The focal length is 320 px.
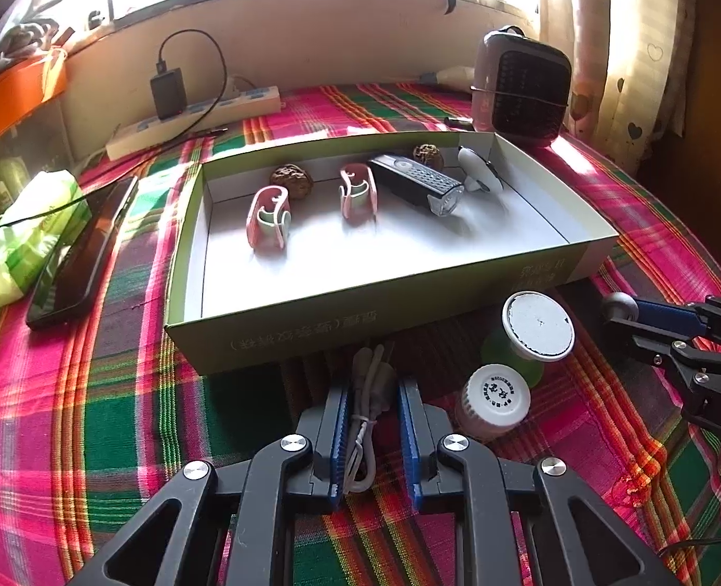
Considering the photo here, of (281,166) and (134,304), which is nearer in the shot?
(134,304)

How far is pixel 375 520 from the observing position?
0.09 meters

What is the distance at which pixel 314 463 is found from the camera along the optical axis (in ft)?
0.24

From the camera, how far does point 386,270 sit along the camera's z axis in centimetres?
17.1

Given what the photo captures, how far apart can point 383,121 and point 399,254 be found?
0.23 meters

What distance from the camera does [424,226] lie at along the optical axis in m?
0.20

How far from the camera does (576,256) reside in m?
0.14

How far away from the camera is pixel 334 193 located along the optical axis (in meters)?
0.22

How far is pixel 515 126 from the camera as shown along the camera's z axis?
0.29m

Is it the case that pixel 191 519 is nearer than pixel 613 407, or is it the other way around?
pixel 191 519

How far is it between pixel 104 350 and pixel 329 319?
0.437ft

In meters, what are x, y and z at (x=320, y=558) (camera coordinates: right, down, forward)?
(-0.015, 0.093, 0.083)

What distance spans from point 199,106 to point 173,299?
1.239ft

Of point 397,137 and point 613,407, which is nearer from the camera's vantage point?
point 613,407

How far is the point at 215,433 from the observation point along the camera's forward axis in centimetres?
11.3

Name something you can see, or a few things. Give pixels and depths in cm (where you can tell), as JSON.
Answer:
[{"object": "white cable", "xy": [366, 403]}, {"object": "green box", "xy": [320, 330], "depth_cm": 12.5}]

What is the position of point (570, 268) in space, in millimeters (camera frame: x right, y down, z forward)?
(116, -14, 150)

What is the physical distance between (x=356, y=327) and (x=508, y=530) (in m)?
0.10
